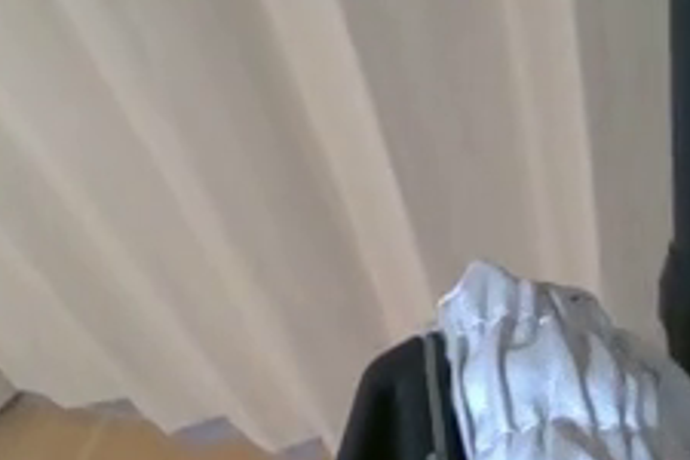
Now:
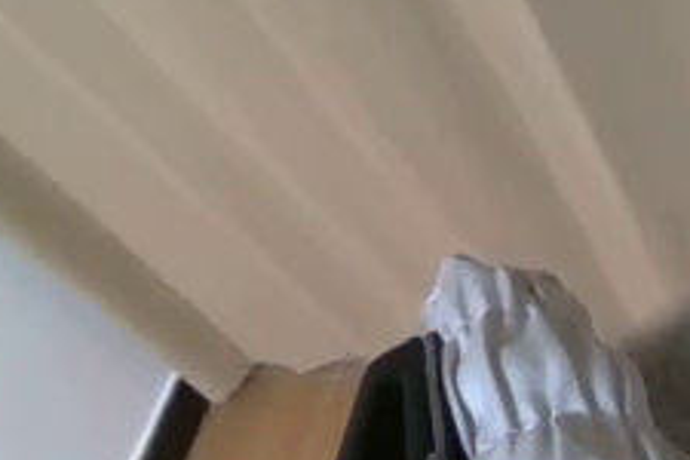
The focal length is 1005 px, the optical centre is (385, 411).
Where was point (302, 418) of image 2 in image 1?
[63, 453]
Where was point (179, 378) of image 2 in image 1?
out of view
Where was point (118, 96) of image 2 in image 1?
out of view
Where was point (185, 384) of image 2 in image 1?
out of view
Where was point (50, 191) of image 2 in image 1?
out of view
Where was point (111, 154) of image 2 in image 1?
out of view
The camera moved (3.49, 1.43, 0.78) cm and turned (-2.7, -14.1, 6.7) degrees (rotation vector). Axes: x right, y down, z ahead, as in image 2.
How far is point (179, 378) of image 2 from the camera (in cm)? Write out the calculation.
Same point in image 1: out of view, so can't triangulate
Depth ≈ 178.7 cm
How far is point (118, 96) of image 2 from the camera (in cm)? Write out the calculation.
Same point in image 1: out of view, so can't triangulate
Depth ≈ 110.1 cm
